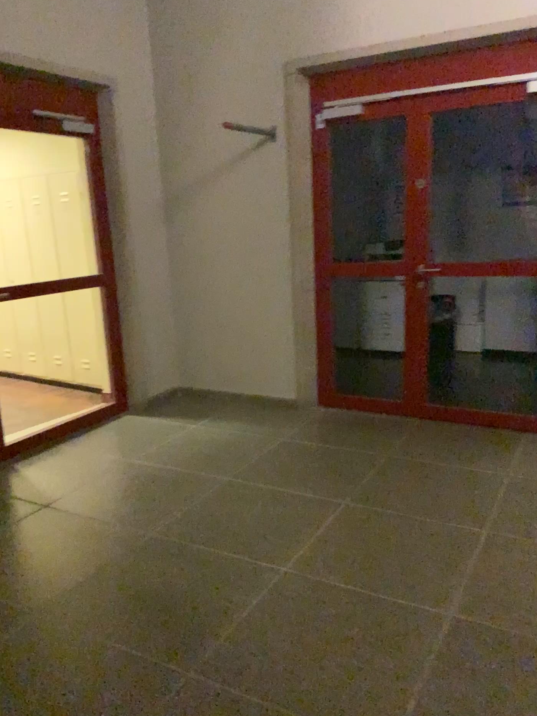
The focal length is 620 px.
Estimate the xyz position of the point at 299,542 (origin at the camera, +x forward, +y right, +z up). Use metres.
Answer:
(2.81, 0.14, -0.84)

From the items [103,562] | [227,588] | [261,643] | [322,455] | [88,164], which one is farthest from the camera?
[88,164]

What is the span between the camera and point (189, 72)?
183 inches

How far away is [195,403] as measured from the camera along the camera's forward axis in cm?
492

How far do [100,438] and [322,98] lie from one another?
2815 millimetres

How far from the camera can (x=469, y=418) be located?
424cm

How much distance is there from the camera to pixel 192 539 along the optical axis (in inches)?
113

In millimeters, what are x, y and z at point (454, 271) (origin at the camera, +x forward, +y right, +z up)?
(4155, 1262, 587)

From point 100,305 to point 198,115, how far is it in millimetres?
1646

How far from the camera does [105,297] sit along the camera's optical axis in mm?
4762

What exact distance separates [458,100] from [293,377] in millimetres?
2253

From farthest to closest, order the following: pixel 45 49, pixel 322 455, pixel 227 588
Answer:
pixel 45 49
pixel 322 455
pixel 227 588

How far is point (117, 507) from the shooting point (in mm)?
3225

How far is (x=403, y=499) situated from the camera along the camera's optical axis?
317cm

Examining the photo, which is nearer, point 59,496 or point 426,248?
point 59,496

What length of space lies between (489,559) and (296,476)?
1.21 meters

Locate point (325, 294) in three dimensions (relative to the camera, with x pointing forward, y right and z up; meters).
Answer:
(4.67, 0.43, 0.48)

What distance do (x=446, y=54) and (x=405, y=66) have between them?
0.26 meters

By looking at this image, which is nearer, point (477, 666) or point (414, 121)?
point (477, 666)

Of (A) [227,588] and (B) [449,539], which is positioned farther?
(B) [449,539]

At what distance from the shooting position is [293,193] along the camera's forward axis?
4441 millimetres

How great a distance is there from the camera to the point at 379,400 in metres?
4.58

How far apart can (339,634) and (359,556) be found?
51cm
